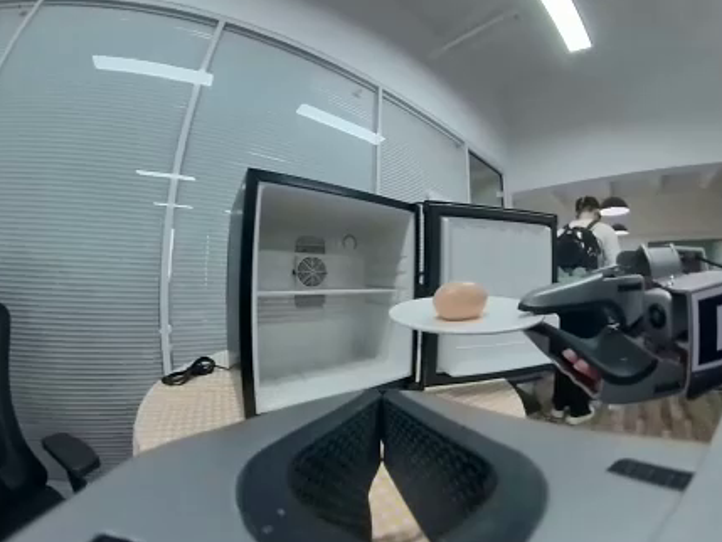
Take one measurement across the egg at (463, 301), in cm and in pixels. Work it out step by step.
Actual size ≈ 5.3 cm
Opposite edges: (433, 301), (485, 301)
Size in the image = 485 − 433 = 52 px
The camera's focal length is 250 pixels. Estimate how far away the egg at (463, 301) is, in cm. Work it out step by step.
Distance from the camera = focal length × actual size ÷ size in the image = 250 × 5.3 ÷ 52 = 25.5 cm
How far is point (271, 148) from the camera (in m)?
1.168
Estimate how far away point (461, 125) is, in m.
2.306
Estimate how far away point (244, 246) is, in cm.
40.4
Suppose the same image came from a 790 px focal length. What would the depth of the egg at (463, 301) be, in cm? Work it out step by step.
Distance from the camera = focal length × actual size ÷ size in the image = 790 × 5.3 ÷ 52 = 80.5 cm
